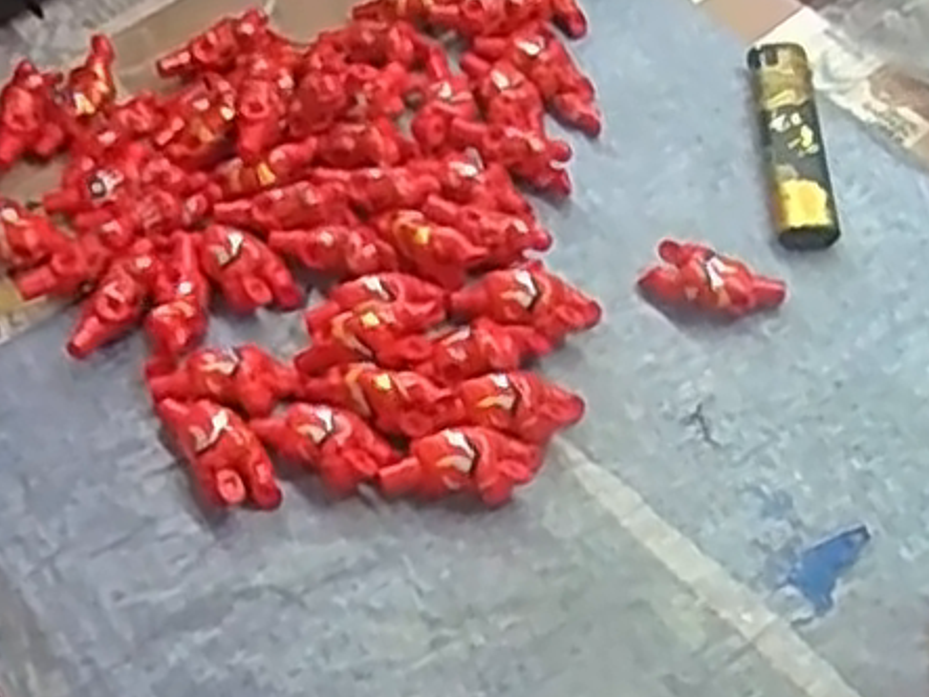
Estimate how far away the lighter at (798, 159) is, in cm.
42.9
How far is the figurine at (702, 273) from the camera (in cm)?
39.3
